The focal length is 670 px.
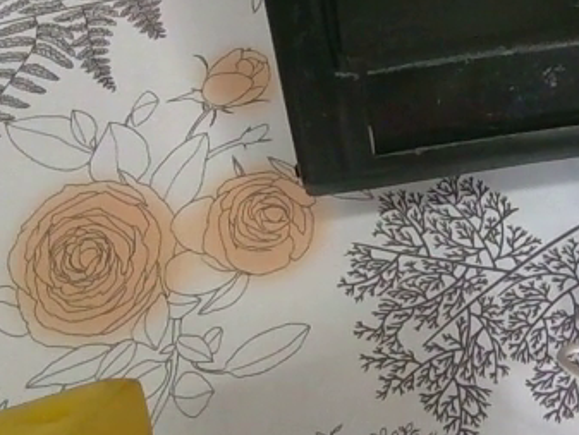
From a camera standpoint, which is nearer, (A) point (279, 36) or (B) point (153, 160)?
(A) point (279, 36)

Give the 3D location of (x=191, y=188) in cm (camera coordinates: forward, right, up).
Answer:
(17.1, -2.4, 0.7)

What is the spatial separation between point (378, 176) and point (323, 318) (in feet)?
0.131

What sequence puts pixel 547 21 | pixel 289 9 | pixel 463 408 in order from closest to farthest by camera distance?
pixel 289 9
pixel 463 408
pixel 547 21

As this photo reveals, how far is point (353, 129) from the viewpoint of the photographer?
128mm

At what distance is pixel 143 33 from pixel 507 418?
0.443ft

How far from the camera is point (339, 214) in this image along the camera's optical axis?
0.537 ft

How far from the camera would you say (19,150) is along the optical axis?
18.1 centimetres

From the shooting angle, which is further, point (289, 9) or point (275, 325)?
point (275, 325)

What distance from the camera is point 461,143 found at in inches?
5.17

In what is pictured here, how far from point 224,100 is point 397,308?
0.070 meters

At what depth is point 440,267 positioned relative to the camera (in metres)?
0.156

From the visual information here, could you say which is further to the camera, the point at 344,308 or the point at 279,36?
the point at 344,308

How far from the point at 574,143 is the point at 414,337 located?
5.6 cm

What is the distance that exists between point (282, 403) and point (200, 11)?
0.106 metres

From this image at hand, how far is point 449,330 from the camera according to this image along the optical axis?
15.2 cm

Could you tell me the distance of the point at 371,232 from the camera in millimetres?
161

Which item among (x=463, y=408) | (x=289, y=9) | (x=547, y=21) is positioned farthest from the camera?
(x=547, y=21)

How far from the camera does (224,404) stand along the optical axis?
0.155 m

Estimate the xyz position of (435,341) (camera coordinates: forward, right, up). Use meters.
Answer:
(0.152, 0.033, -0.028)

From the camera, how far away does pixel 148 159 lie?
0.574ft

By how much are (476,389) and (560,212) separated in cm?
4.7

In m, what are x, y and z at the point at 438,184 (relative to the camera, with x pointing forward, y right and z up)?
(0.162, 0.037, 0.008)
